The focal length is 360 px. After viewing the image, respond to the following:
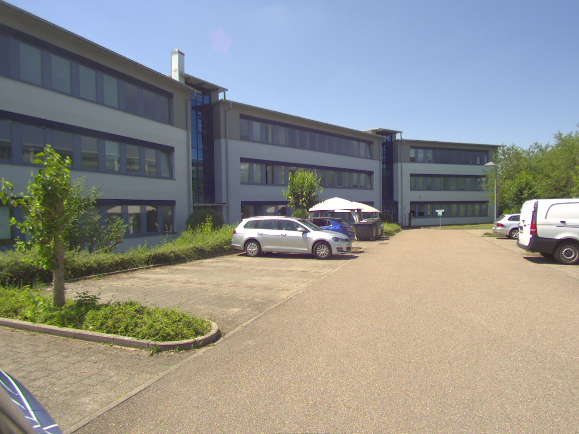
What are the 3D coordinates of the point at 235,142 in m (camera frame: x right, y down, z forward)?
(-4.01, -5.39, 26.95)

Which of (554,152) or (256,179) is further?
(554,152)

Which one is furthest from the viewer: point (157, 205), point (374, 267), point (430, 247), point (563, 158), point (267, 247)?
point (563, 158)

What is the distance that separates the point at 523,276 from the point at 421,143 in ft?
121

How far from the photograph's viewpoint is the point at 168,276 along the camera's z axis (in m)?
9.06

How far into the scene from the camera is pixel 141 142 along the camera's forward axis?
20.3 m

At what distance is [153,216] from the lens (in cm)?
2310

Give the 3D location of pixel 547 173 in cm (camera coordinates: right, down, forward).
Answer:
(2127, -348, 2870)

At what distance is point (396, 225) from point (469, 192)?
16889 millimetres

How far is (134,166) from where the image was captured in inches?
861

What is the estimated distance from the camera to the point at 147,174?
21763mm

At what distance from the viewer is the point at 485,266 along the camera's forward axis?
9.86 m

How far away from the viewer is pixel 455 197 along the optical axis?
43.7m

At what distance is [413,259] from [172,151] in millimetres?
16298

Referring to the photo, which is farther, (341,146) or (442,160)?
(442,160)

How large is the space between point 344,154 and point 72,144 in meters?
24.4

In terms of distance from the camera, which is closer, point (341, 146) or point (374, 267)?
point (374, 267)

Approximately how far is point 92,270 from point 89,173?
9.99 meters

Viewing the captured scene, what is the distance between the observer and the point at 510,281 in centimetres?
751

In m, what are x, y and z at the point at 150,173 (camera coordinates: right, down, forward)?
(-8.18, -2.52, 21.69)

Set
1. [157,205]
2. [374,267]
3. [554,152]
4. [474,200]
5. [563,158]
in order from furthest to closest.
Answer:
1. [474,200]
2. [554,152]
3. [563,158]
4. [157,205]
5. [374,267]

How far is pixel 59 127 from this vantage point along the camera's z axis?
53.1 ft

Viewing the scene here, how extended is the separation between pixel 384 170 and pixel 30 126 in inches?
1332
